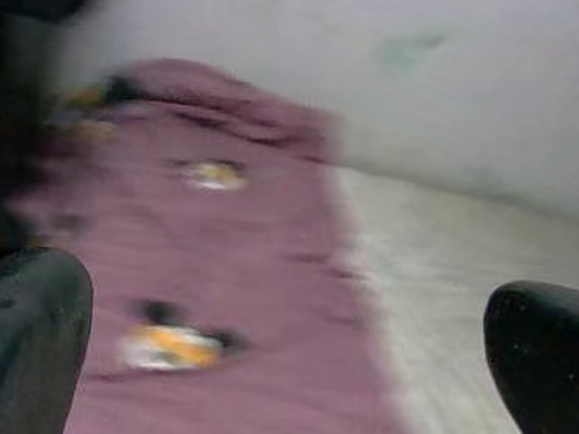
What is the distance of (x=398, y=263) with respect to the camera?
3.641 feet

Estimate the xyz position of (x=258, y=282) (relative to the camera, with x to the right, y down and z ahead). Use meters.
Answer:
(-0.044, 0.091, 0.881)

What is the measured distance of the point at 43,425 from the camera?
0.077 m

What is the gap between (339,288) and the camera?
924mm

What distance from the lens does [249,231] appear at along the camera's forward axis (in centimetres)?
99.5

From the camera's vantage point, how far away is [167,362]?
0.696 m

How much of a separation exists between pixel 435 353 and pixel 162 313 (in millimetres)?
385

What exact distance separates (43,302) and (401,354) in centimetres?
82.7

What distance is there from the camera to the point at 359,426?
2.231 feet

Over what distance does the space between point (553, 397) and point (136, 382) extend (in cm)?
61.9

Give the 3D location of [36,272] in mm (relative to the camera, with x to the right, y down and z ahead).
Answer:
(-34, 8, 84)

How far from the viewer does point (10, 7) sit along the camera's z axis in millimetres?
878

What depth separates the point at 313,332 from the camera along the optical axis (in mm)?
814

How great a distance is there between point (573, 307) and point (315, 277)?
849 millimetres

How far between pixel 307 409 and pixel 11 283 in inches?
25.09

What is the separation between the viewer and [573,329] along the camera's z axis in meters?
0.081

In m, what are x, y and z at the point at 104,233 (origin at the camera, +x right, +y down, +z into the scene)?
(-0.260, 0.023, 0.877)
